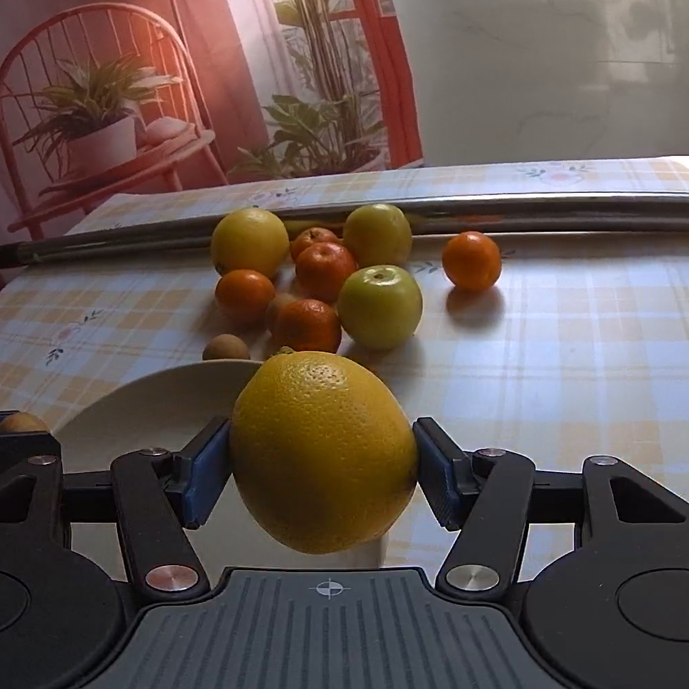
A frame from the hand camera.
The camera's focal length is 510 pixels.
[request] Which wording, closer to or farther from, turns 'the long metal pole @ 584,211 is ___ the lens than the large yellow lemon @ 321,443' into a correct statement?
[reply] Farther from.
[request] Suppose a camera move to centre the cream plate @ 162,409 is too large. Which side of centre will the cream plate @ 162,409 end up on, left or right?
[reply] Right.
[request] If a robot asked for the rightmost of the long metal pole @ 584,211 and the green fruit @ 379,307 picked the long metal pole @ 584,211, did it make a mistake?
[reply] No.
